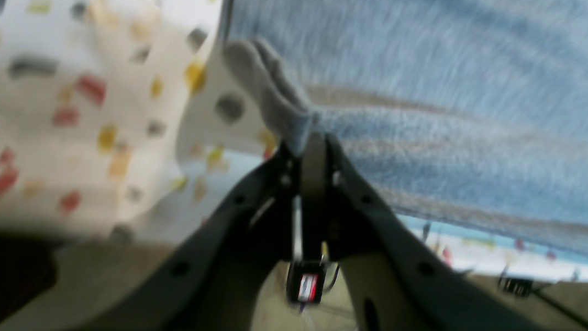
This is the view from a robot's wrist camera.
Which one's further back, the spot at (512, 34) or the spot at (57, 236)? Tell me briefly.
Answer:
The spot at (512, 34), I'd say.
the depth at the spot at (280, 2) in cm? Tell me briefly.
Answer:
15.4 cm, roughly.
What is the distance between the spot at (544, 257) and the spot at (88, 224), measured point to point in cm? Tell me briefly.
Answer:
Estimated: 29.0 cm.
